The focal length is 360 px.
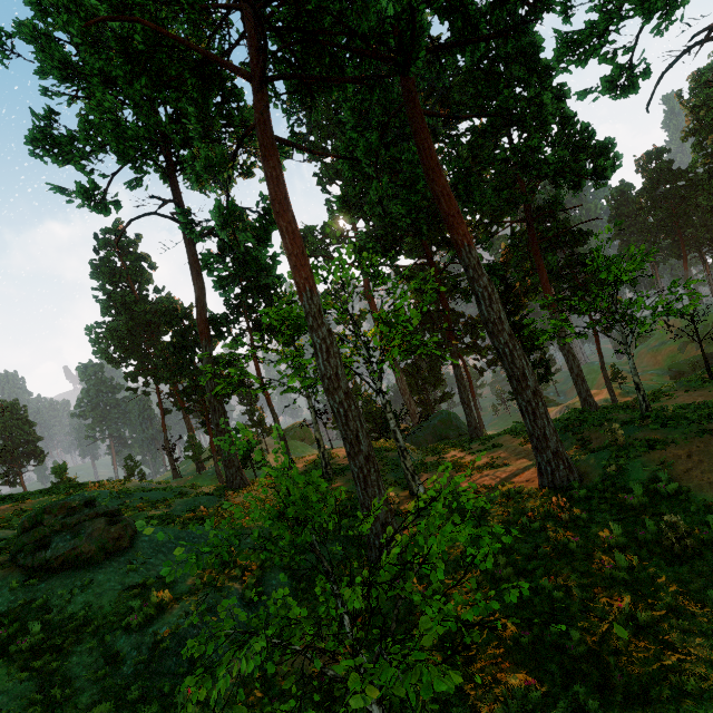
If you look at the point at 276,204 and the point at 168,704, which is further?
the point at 276,204

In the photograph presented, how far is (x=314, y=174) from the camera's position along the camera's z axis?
1811 inches

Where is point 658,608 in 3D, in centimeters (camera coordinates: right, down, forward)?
(555, 463, 655)

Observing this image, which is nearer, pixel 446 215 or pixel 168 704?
pixel 168 704

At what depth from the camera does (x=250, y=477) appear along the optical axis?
162 feet

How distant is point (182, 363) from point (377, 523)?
1389 inches

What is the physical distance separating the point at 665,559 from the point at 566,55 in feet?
63.4

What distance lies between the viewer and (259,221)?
15289 millimetres

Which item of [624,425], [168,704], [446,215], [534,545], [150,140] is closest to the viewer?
[168,704]

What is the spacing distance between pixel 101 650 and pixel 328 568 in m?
7.71

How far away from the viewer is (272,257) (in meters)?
24.8

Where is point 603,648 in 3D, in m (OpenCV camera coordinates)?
(4.26, 5.05, 6.15)

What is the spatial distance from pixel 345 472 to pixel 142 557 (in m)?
12.6

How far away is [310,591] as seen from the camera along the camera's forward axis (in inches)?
431

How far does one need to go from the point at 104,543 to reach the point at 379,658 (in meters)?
10.7

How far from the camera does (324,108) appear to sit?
52.6 m

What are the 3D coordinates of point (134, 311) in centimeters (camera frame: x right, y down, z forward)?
(-3335, -677, 5350)

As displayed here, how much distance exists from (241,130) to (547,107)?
71.3 ft

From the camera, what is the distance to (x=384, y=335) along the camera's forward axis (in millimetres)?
13797

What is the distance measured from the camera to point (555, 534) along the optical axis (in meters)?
9.70

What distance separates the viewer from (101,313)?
53.3 m

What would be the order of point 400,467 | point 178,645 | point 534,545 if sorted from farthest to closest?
point 400,467
point 534,545
point 178,645

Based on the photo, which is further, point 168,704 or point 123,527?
point 123,527
